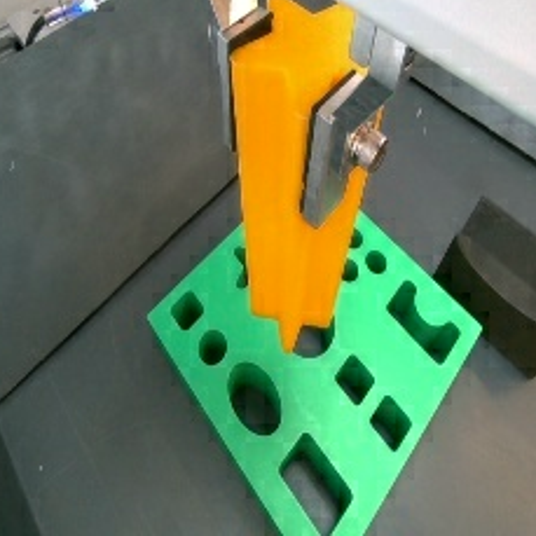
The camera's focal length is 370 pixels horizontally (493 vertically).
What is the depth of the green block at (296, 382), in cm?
32.2
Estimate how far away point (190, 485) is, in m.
0.333
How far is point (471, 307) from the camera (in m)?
0.388
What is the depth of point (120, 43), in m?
0.396
